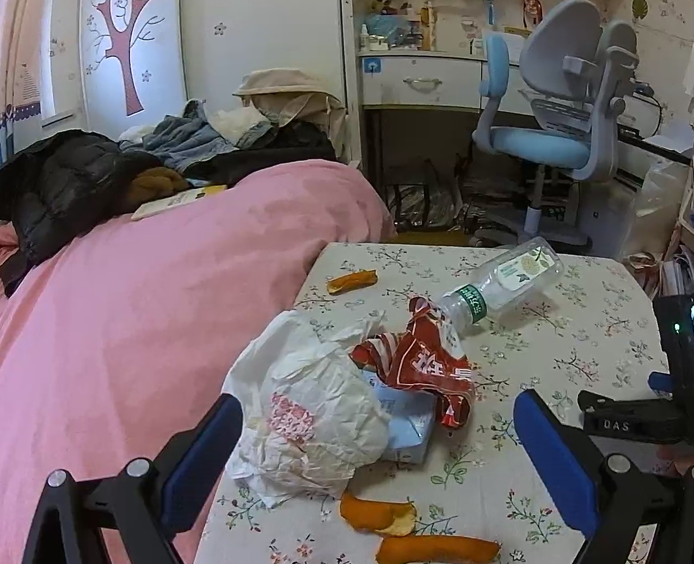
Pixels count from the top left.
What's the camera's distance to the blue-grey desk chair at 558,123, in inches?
I'd say 26.7 in.
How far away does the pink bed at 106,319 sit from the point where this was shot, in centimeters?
The camera is 31.2 cm from the pink bed at 106,319.
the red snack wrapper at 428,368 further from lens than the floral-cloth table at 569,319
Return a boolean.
False
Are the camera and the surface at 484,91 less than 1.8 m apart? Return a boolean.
True
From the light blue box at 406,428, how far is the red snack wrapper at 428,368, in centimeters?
My estimate is 5.6 cm.
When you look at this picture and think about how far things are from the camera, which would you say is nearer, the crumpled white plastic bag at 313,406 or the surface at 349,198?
The crumpled white plastic bag at 313,406 is in front.
